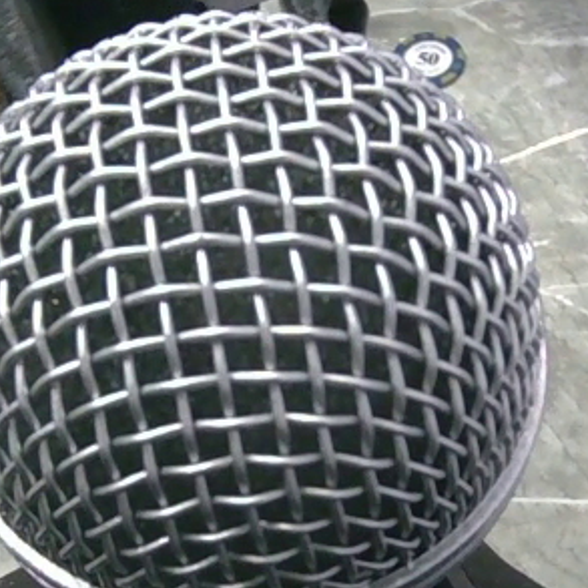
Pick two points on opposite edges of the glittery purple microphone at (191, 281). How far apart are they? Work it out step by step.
Physical size ≈ 5.4 cm
Opposite edges: (24, 97), (451, 568)
Size in the image = √((451 − 24)² + (568 − 97)²) = 636 px
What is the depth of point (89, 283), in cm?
6.7
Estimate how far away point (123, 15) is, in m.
0.238
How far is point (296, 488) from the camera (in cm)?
6.7
